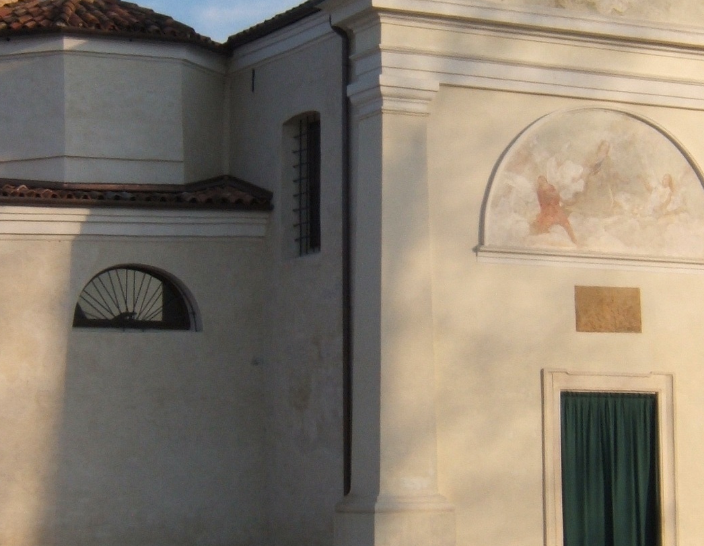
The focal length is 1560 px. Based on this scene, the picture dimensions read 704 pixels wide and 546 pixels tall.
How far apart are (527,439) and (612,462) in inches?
40.1

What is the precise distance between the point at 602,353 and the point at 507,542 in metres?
2.09

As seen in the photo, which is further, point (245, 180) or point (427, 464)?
point (245, 180)

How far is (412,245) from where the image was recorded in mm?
14312

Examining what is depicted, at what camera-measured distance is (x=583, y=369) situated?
15.1 m

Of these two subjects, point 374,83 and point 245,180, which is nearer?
point 374,83

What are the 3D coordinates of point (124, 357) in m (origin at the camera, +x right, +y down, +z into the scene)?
(-2.31, 0.86, 15.97)

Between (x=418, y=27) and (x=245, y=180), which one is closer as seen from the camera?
(x=418, y=27)

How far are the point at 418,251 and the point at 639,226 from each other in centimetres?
255

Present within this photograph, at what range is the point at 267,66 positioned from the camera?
16.9m

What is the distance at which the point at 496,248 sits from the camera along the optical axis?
14785 mm

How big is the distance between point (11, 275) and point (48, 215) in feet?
2.27

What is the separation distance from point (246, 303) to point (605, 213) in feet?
12.7

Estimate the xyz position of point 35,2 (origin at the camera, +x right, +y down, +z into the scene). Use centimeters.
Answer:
(-382, -326, 1885)

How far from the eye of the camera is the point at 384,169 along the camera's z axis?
14.3 meters

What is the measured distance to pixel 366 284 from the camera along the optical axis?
47.1 feet

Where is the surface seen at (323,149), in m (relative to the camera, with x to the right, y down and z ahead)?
(-0.28, -1.22, 15.44)

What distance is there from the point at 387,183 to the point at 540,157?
1.76m

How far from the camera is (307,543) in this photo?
50.2 feet

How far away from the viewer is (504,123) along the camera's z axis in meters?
15.0

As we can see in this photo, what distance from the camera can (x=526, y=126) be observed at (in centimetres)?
1512
